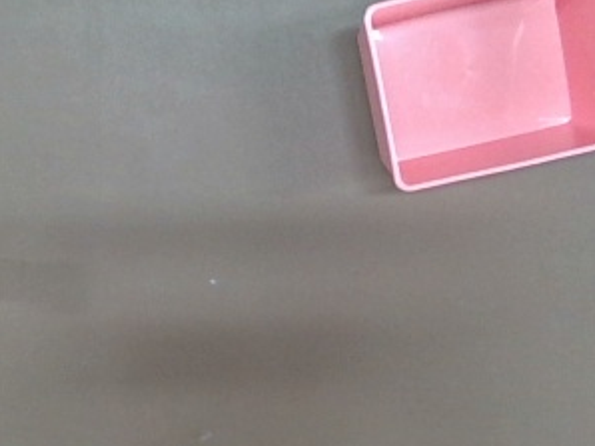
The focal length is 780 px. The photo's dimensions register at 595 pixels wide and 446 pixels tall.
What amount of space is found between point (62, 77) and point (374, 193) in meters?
0.223

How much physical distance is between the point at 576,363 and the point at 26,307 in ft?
1.269

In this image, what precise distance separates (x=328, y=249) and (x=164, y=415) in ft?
0.544

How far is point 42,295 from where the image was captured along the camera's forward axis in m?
0.522

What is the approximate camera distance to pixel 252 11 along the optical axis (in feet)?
1.668

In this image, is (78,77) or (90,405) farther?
(90,405)

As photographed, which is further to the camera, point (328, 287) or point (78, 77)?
point (328, 287)

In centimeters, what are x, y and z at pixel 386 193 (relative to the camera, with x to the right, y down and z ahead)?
(5.8, -2.0, 53.6)

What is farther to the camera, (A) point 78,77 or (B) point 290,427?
(B) point 290,427

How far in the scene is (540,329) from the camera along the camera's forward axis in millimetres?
561

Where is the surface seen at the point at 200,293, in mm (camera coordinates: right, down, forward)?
(-68, 49, 533)

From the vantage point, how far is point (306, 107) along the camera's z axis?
1.712ft

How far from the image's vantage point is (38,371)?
1.737 ft

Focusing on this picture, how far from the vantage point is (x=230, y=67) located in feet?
1.681

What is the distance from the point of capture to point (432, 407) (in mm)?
562

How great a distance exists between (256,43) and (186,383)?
239mm

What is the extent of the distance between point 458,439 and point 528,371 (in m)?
0.069

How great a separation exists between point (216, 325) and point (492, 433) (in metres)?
0.212

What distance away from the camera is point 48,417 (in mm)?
535

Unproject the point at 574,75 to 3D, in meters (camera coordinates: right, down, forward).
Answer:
(0.176, -0.095, 0.526)

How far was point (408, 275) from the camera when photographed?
54.6 centimetres
